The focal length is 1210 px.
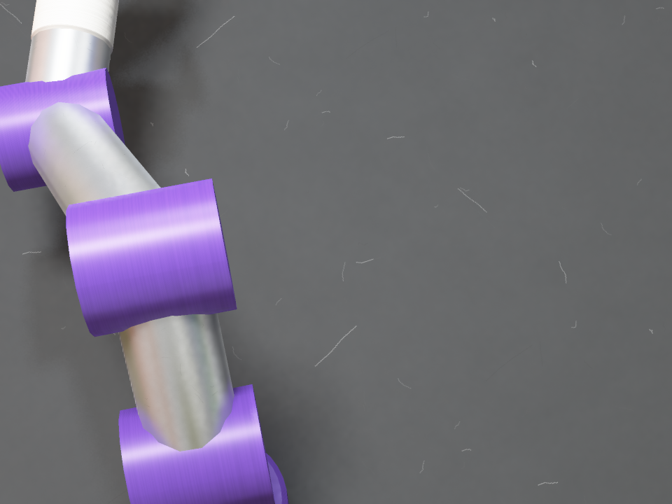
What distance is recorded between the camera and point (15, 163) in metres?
0.892

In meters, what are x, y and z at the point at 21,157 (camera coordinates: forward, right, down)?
(0.890, -0.231, -0.070)

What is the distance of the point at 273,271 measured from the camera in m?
1.012

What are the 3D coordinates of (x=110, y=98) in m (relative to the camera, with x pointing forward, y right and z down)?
(0.915, -0.170, -0.116)

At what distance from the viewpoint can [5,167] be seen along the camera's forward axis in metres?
0.892

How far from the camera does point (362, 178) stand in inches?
41.29

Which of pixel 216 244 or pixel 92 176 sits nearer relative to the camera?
pixel 216 244

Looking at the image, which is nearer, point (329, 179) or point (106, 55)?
point (106, 55)

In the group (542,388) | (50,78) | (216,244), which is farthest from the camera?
(542,388)

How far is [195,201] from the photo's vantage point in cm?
70.2

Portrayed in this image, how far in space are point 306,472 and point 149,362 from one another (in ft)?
0.832

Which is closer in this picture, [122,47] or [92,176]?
[92,176]

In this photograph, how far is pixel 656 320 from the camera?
0.990 m

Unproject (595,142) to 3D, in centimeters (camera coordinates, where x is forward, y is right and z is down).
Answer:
(106.2, 22.7, -9.6)

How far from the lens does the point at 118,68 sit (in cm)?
109.9

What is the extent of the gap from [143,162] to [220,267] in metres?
0.386

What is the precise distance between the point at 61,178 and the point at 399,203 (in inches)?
13.04

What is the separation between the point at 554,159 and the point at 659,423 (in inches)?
9.68

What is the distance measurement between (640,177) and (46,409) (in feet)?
1.753

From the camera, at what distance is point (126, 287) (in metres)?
0.691

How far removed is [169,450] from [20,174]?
0.269 meters

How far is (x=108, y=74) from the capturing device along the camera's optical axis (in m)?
0.931

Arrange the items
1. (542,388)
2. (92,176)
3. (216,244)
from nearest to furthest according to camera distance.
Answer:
1. (216,244)
2. (92,176)
3. (542,388)
